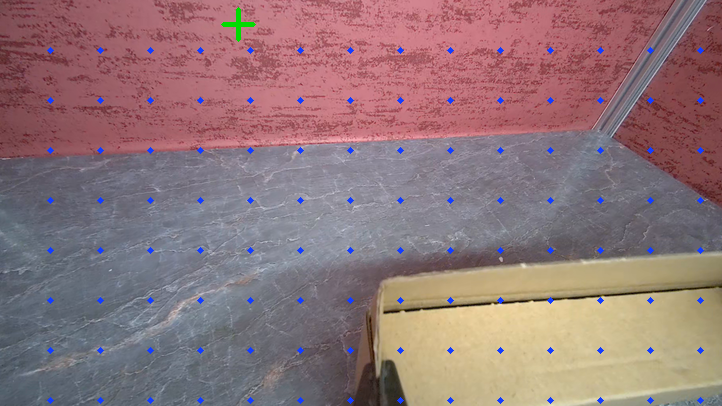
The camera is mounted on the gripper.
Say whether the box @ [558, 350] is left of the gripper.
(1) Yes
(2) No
(2) No
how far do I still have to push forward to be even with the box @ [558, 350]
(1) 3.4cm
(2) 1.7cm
(2) 1.7cm
